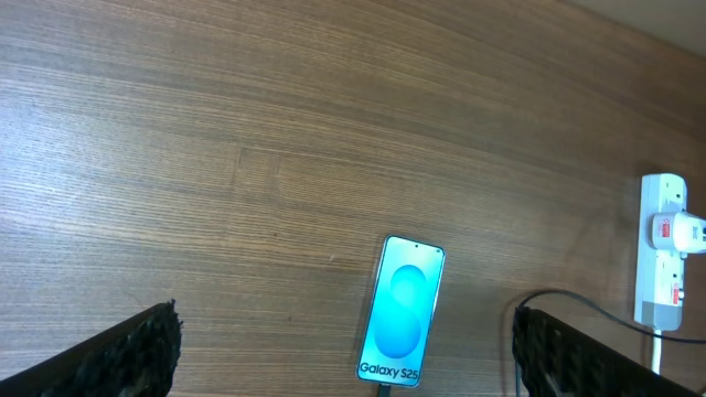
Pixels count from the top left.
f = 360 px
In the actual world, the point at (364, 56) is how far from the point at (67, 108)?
27.9cm

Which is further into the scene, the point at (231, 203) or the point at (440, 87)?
the point at (440, 87)

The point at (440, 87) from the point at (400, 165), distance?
10.8cm

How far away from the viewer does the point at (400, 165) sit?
38.8cm

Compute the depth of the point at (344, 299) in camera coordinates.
35.6cm

